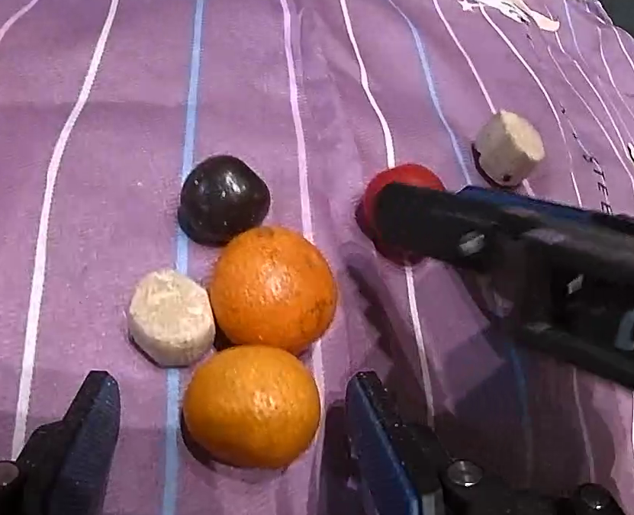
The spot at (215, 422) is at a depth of 10.1 cm.
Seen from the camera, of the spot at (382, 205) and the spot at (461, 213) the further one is the spot at (382, 205).
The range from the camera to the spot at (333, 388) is 13.9 cm.
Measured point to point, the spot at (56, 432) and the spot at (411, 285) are 12.6 cm apart.
